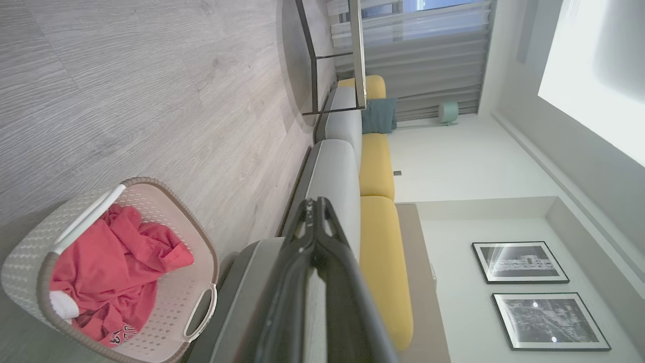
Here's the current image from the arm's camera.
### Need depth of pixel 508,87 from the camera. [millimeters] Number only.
3708

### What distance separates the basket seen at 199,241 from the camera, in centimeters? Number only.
51.3

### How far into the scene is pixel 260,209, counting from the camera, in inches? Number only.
41.3

